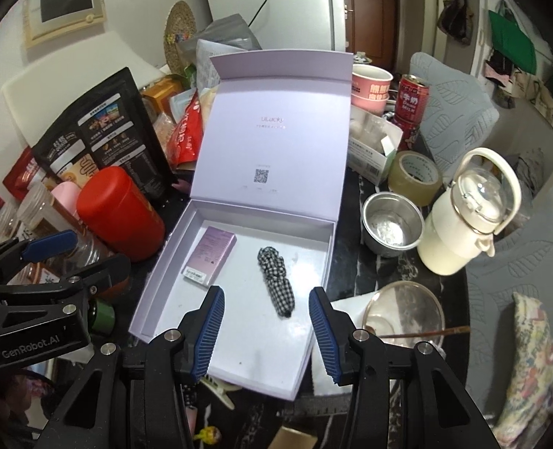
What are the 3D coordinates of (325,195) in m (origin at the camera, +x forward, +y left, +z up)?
(0.284, -0.063, 0.037)

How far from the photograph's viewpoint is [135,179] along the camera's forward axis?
12.97 inches

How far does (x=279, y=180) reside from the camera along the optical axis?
0.975 ft

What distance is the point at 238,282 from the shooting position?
305 millimetres

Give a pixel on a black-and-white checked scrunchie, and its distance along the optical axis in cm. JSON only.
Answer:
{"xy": [277, 276], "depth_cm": 28.0}

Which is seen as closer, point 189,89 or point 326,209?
point 326,209

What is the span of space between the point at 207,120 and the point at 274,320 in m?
0.319

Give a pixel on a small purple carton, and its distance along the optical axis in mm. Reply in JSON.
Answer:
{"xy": [210, 255], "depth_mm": 315}

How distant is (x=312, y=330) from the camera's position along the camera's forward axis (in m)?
0.248

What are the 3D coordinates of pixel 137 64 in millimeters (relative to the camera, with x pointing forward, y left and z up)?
(362, 327, 393)

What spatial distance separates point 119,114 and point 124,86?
4.5 centimetres

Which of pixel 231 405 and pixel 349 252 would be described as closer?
pixel 231 405

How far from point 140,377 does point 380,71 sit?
1.645ft

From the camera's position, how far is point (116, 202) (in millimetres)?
246

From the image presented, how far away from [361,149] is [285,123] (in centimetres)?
14.9

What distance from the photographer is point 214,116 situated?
1.065ft

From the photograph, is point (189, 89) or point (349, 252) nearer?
point (349, 252)

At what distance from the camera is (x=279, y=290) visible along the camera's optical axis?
0.268 meters

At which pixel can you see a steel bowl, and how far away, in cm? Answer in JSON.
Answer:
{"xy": [392, 229], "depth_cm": 32.3}

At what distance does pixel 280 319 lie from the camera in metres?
0.271

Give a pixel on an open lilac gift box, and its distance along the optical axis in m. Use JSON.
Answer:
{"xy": [161, 260], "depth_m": 0.280}
